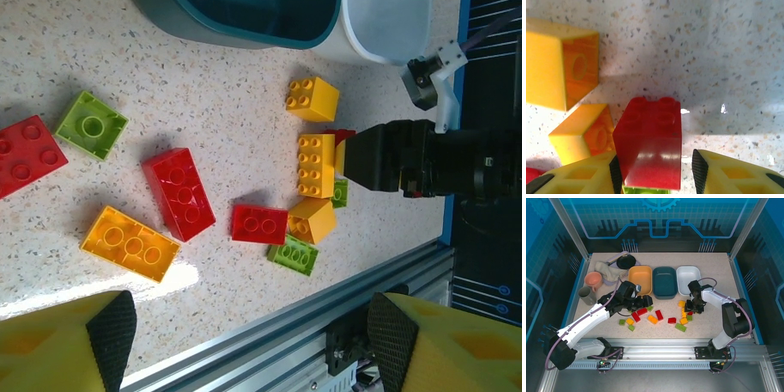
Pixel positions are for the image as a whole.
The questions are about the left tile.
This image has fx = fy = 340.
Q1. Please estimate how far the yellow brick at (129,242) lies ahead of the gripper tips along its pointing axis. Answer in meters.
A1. Still 0.115 meters.

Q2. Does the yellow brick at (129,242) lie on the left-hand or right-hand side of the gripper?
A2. Looks like left.

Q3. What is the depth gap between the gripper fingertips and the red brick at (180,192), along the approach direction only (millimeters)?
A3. 147 millimeters or so.

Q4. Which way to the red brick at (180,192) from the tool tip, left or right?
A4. Left, judging by the image.

